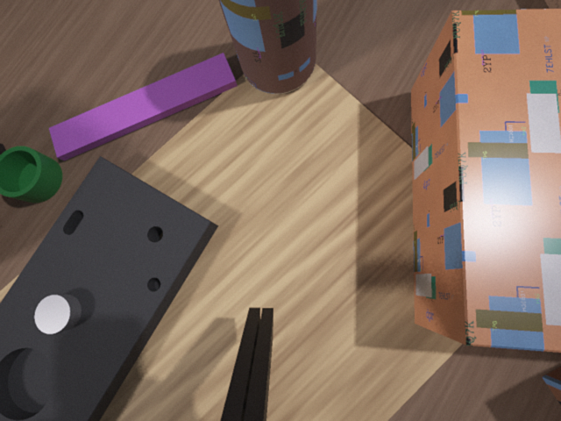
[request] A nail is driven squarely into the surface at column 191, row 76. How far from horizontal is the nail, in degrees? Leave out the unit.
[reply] 90
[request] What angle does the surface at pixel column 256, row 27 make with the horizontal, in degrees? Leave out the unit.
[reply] 90
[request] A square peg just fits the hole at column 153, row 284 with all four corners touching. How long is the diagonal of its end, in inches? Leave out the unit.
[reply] 0.3
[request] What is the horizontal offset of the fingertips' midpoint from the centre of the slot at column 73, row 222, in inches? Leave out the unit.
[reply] 5.5
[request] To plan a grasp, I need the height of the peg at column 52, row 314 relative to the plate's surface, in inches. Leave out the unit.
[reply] 0.4
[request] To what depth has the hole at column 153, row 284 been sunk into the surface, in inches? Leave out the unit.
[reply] 0.4
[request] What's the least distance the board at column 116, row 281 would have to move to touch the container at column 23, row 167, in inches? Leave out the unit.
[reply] 1.1
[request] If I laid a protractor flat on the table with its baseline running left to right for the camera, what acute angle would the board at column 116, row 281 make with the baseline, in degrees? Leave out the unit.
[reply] 60
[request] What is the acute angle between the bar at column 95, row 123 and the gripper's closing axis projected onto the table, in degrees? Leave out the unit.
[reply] 24
